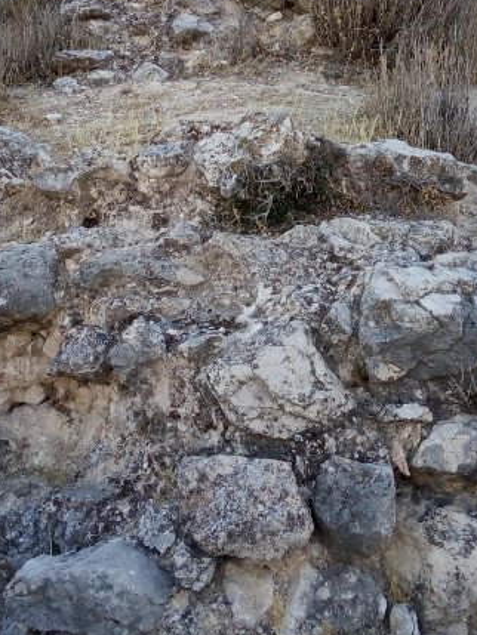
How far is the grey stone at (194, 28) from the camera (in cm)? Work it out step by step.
Edge pixels: (170, 30), (212, 30)
Real span ≈ 26.9 cm
Span in pixels = 212 - 170 = 42 px
Focal length ≈ 850 px
Distance = focal length × real span / span in pixels = 850 × 26.9 / 42 = 544.4 cm
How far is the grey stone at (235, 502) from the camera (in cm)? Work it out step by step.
Edge pixels: (178, 508), (308, 508)
Real span ≈ 33.4 cm
Span in pixels = 308 - 178 = 130 px
Distance = focal length × real span / span in pixels = 850 × 33.4 / 130 = 218.4 cm
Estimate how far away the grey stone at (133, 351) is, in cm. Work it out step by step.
Edge pixels: (111, 368), (162, 329)
Real span ≈ 19.7 cm
Span in pixels = √((162 - 111)² + (368 - 329)²) = 64 px
Distance = focal length × real span / span in pixels = 850 × 19.7 / 64 = 261.6 cm
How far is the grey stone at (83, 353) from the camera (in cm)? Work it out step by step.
Edge pixels: (50, 365), (108, 365)
Real span ≈ 18.5 cm
Span in pixels = 108 - 50 = 58 px
Distance = focal length × real span / span in pixels = 850 × 18.5 / 58 = 271.1 cm
